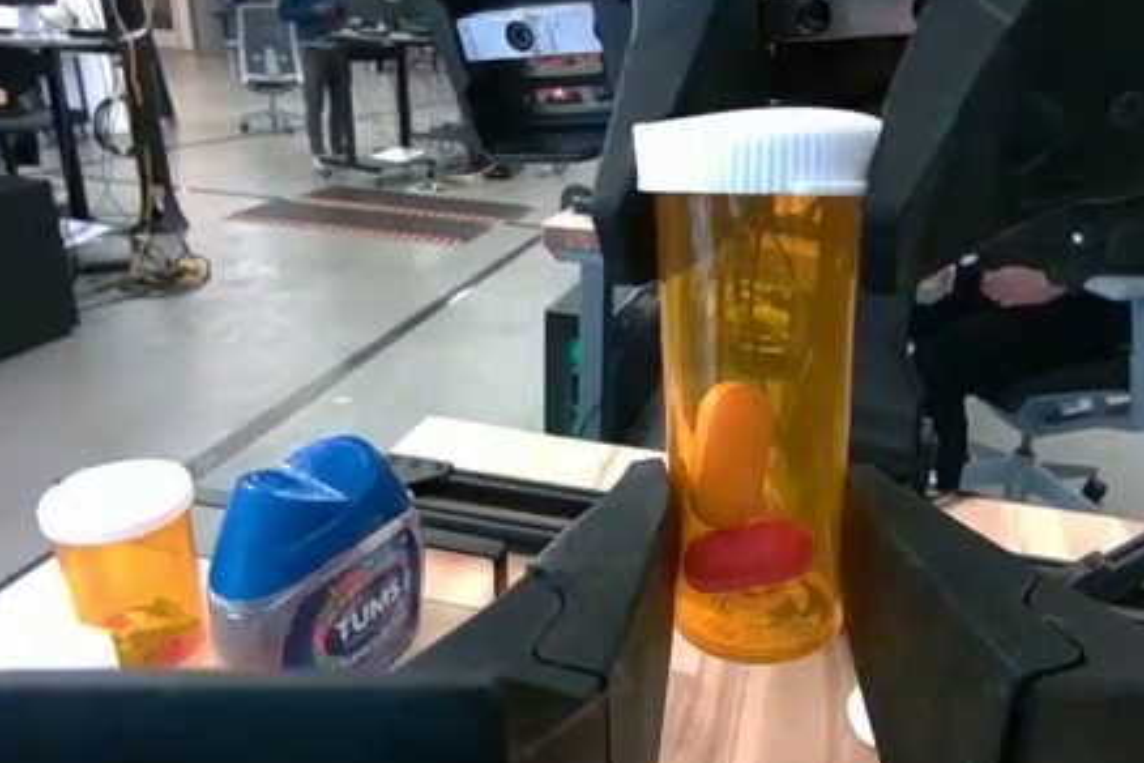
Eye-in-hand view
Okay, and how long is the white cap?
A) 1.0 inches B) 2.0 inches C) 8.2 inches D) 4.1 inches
A
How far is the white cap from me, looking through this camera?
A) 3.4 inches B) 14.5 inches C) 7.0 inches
A
